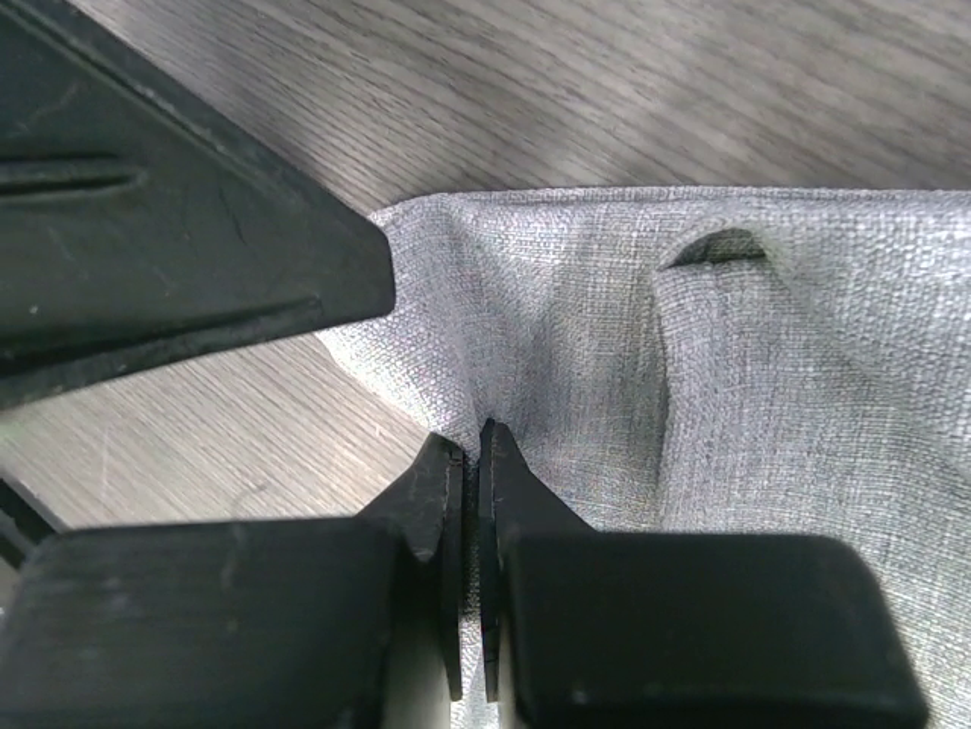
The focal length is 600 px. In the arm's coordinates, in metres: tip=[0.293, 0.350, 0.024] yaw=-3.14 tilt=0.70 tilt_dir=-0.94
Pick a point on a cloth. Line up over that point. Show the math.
Cloth: at (700, 357)
Where the gripper would land: (488, 425)
Error right in the picture ≈ 0.050 m
Error up in the picture ≈ 0.027 m
Picture right, in the arm's axes = (cos(yaw), sin(yaw)) = (cos(-3.14), sin(-3.14)) = (-1.000, -0.002)
Picture up, in the arm's axes = (-sin(yaw), cos(yaw)) = (0.002, -1.000)
Move = error right × picture right + error up × picture up = 0.050 × (-1.000, -0.002) + 0.027 × (0.002, -1.000) = (-0.050, -0.027) m
New position = tip + move = (0.293, 0.350) + (-0.050, -0.027) = (0.243, 0.323) m
Length of the move = √((-0.050)² + (-0.027)²) = 0.057 m
Lined up to begin with (within 0.02 m)? 0.057 ≥ 0.02, so no
